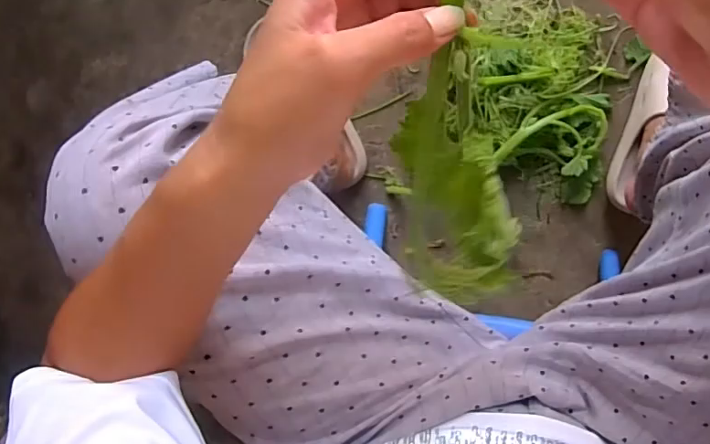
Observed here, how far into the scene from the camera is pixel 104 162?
333 millimetres

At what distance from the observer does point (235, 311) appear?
1.247 ft

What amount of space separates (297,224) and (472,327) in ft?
0.63

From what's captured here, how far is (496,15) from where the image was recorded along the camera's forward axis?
67.4cm

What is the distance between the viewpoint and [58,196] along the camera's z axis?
331 millimetres

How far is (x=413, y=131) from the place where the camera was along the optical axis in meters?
0.26

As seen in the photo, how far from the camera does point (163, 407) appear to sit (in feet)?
0.95

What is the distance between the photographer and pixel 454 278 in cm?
32.1

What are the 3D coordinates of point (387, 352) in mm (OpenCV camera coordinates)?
(25, 108, 455)

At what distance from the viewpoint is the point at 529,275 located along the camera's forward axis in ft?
2.64

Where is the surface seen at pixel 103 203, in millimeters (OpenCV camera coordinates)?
(-154, -6, 323)

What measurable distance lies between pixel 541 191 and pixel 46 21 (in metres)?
0.83

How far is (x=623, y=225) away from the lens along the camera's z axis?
0.75 metres

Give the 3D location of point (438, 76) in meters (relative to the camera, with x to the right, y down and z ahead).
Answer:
(0.036, -0.063, 0.237)
